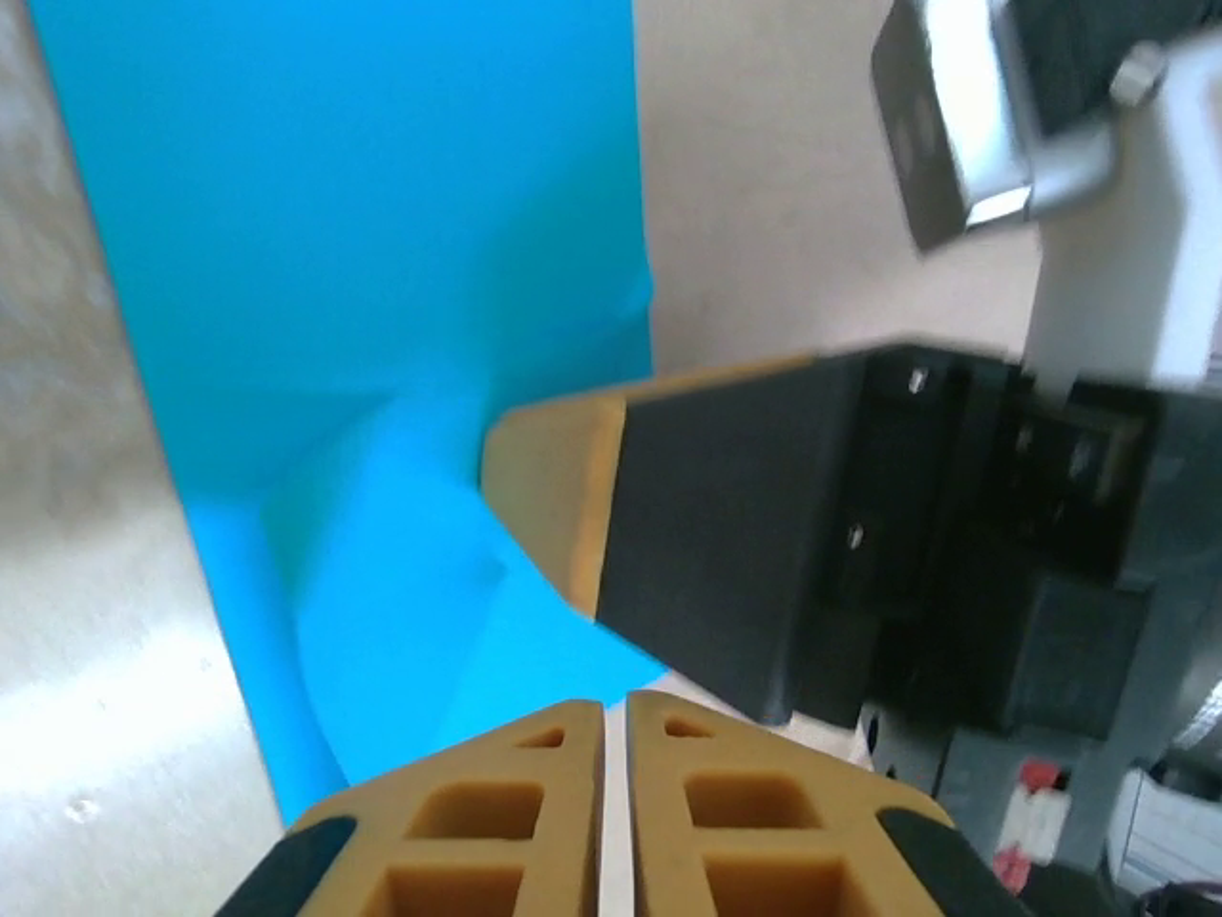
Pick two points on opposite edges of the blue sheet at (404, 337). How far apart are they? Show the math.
Physical size ≈ 9.7 cm
Endpoints: (156, 412), (646, 264)
Size in pixels = √((646 - 156)² + (412 - 264)²) = 512 px
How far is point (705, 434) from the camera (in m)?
0.111
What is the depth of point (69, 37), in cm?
9.3
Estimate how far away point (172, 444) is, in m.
0.111
